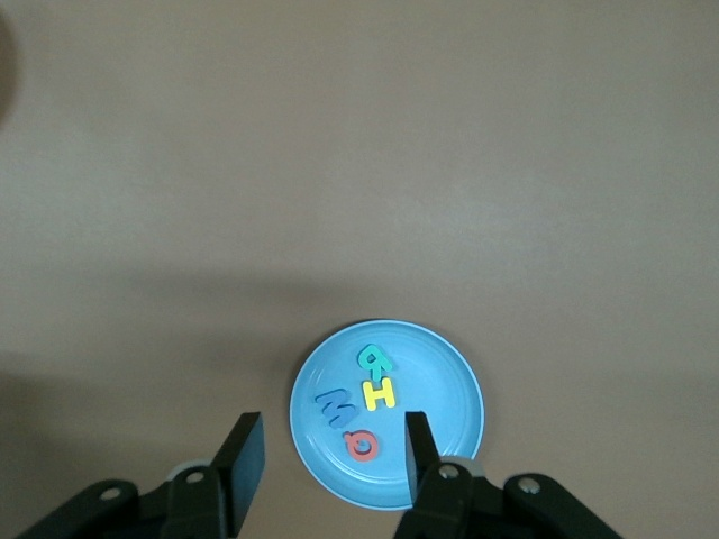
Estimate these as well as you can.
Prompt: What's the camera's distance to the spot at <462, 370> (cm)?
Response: 44.5 cm

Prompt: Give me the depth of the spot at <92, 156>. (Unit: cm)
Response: 47.1 cm

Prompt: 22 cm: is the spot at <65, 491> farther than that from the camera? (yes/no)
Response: yes

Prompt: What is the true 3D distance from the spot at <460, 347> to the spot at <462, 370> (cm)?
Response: 2.5 cm

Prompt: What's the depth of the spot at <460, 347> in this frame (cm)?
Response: 45.9 cm

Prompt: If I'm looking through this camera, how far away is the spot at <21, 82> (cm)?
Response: 47.1 cm

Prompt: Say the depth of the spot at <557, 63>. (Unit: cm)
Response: 44.3 cm

